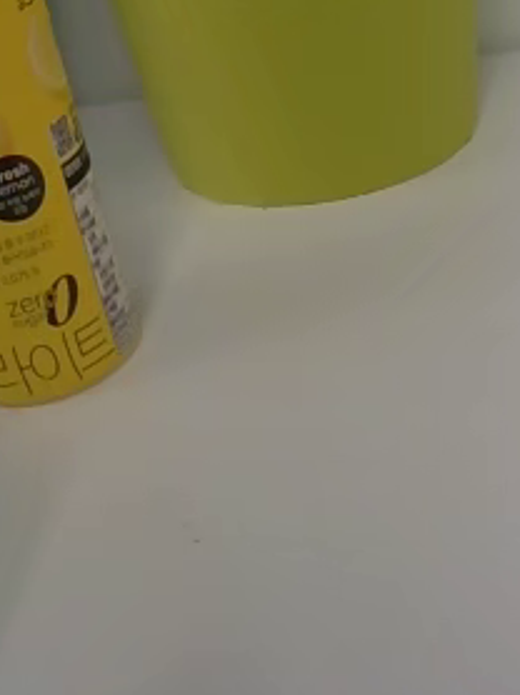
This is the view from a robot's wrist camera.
Compute the depth of the surface at (358,276) in camera coordinates. A rough figure will do.
Answer: 0.38 meters
Range to the surface at (473,413)? A rough figure will do.
Answer: 0.30 meters
Is the surface at (486,501) set back farther from the camera than the surface at (96,471)?
Answer: no
Find the depth of the surface at (183,683). A rough figure will do.
Answer: 0.24 meters
How far are the surface at (96,471) and the surface at (473,413) from each other? A rough figure will do.
Answer: 0.12 meters
What's the distance from my viewpoint to the surface at (26,323)? A rough figure will do.
Answer: 0.32 meters
From the camera, how far is the surface at (158,463)? A rough figure will do.
Answer: 0.31 meters
